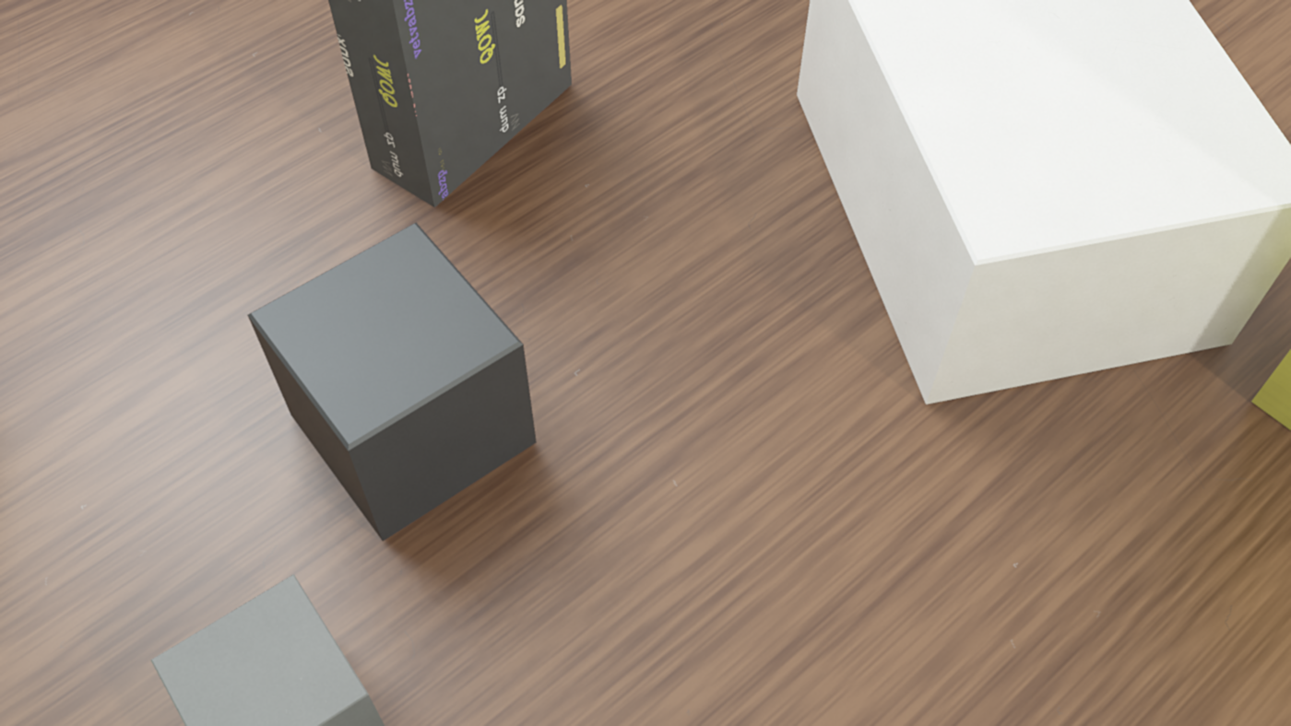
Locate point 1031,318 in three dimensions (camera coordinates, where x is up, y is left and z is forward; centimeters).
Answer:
(1.1, -9.7, 31.8)

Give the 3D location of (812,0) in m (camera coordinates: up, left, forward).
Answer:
(0.108, -0.050, 0.375)

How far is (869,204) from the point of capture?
35.9 cm

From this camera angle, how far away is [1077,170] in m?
0.308

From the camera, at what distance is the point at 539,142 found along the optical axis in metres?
0.398

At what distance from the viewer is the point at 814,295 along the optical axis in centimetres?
36.4

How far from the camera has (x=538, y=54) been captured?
38.6 cm

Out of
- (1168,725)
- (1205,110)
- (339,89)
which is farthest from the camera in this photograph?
(339,89)

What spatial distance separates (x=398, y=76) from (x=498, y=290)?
2.60 inches

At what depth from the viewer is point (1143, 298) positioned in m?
0.323

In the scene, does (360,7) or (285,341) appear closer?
(285,341)

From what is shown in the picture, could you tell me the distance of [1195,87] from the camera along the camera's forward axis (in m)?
0.325

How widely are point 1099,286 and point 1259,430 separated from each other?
0.228 feet

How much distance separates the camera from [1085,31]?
33.6cm

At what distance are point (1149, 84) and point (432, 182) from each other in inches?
7.85

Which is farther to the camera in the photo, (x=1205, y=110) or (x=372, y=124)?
(x=372, y=124)

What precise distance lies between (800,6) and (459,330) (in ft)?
0.663

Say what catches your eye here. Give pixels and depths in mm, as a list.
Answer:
- block [399, 377]: 291 mm
